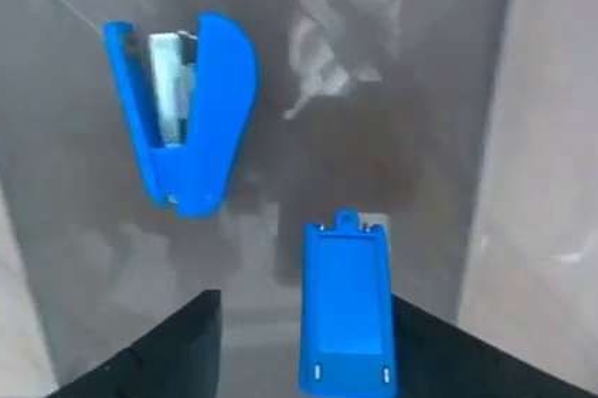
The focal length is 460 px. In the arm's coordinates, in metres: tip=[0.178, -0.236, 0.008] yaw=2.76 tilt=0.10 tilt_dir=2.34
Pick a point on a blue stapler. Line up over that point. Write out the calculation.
Blue stapler: pixel (347, 312)
Going straight down, the gripper lands at: (300, 310)
Error right in the image ≈ 0.005 m
Error up in the image ≈ 0.013 m
Image right, in the arm's axes = (cos(yaw), sin(yaw)) = (cos(2.76), sin(2.76)) = (-0.928, 0.372)
Image up, in the arm's axes = (-sin(yaw), cos(yaw)) = (-0.372, -0.928)
Move = error right × image right + error up × image up = 0.005 × (-0.928, 0.372) + 0.013 × (-0.372, -0.928) = (-0.009, -0.010) m
New position = tip + move = (0.178, -0.236) + (-0.009, -0.010) = (0.169, -0.246) m
Distance to move = √((-0.009)² + (-0.010)²) = 0.013 m
Lined up already (within 0.02 m)? 0.013 < 0.02, so yes
